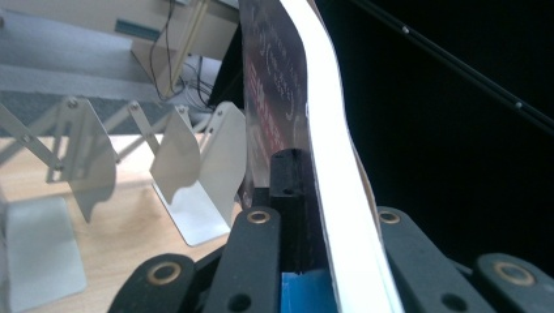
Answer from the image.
1. How much distance separates the camera from point (383, 149)? Give it in metres.
1.27
2. Can you tell how far point (82, 63) is from the camera? Give it in metres.
1.63
3. At what distance from the camera does point (139, 51) appear? Give it in metres.
1.95
4. Please estimate how far point (160, 26) lies from point (332, 179). Give it in metres.
1.70
5. How far does point (508, 24) lie from the point of view of this shot? Give it in metres.
0.94
6. Can you see whether point (80, 78) or point (332, 179) is farther from the camera?
point (80, 78)
7. How far off is point (160, 26) from whoever took this picture? Give it in metres.
1.48
